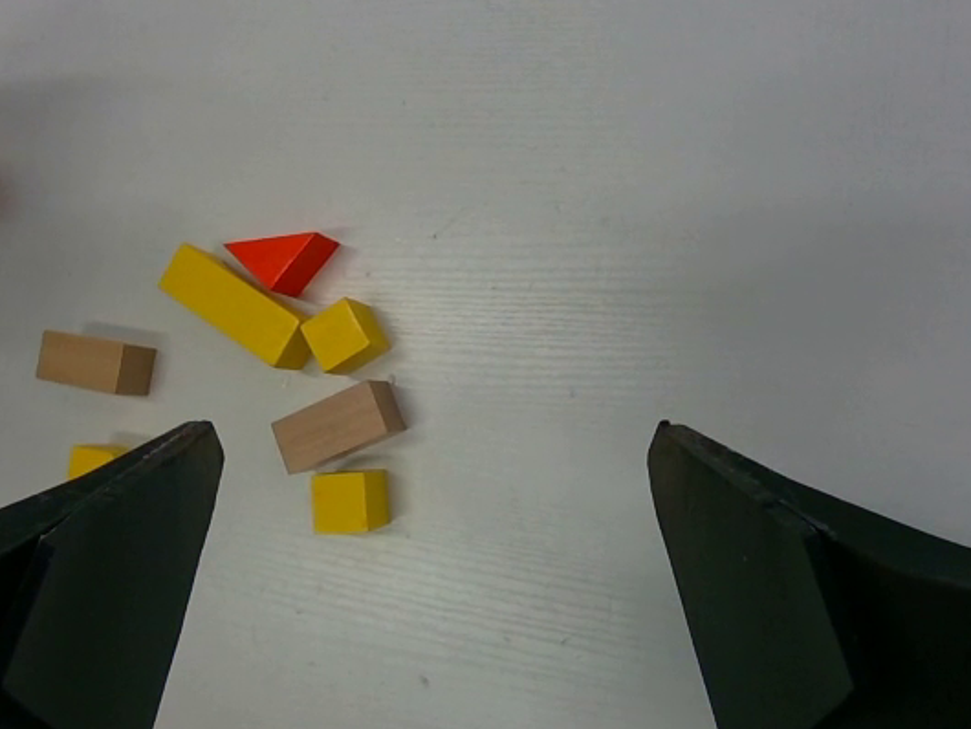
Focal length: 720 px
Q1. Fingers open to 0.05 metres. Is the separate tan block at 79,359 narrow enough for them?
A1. Yes

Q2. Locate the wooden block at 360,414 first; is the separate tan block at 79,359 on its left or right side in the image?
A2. Left

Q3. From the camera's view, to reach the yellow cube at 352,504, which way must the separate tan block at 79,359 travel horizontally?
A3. Right

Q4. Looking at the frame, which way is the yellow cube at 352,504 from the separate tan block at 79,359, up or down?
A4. Down

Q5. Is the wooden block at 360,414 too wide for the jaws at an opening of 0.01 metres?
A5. Yes

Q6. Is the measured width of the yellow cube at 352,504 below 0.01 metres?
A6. No

